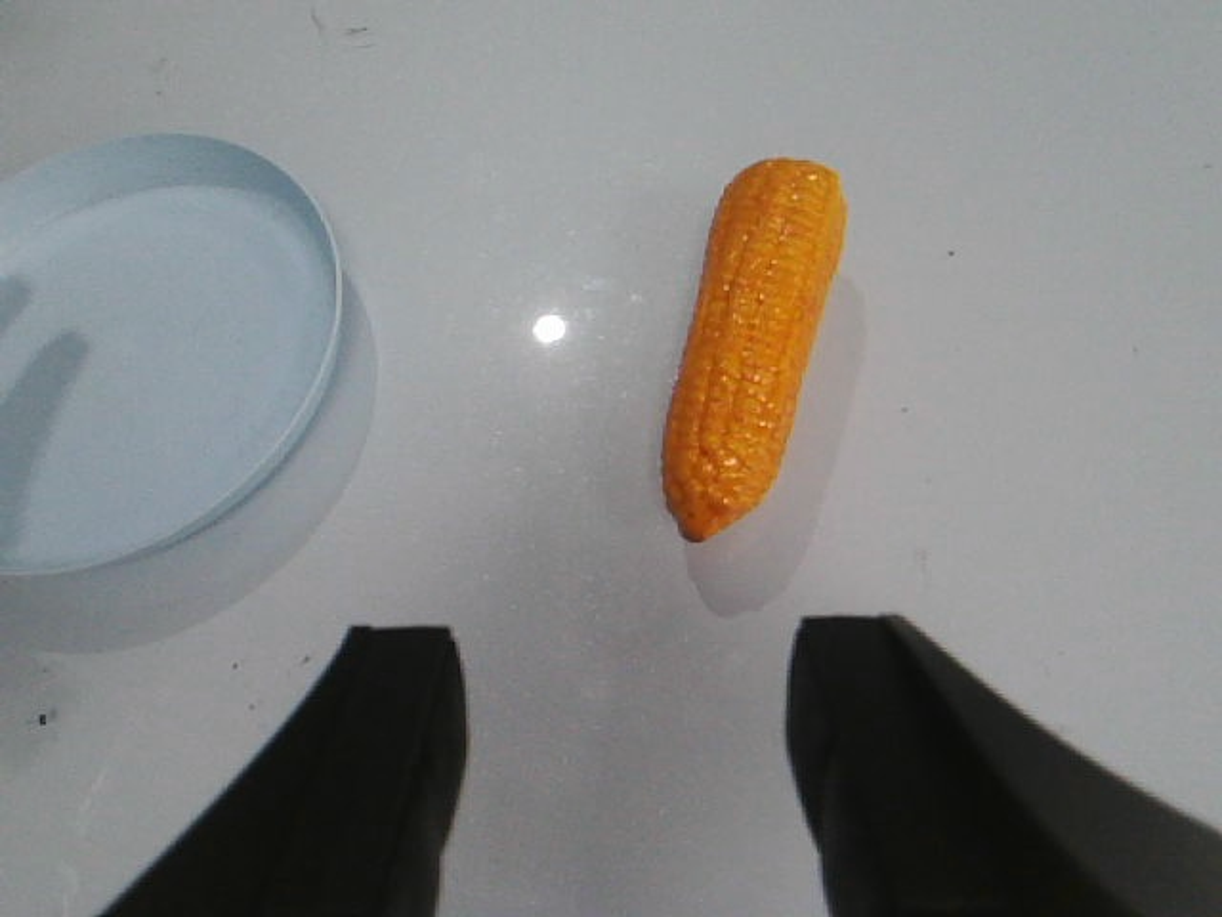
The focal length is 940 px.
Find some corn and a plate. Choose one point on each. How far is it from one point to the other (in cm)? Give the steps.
Corn: at (778, 224), depth ~ 30.3 cm
Plate: at (172, 304), depth ~ 37.5 cm
Gap in the image plane ~ 22.7 cm
Depth gap = 37.5 - 30.3 = 7.2 cm
Straight-line distance = sqrt(gap in the image plane**2 + depth gap**2) = sqrt(22.7**2 + 7.2**2) = 23.8 cm
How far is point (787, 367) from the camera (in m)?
0.292
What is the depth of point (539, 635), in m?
0.302
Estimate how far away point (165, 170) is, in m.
0.405
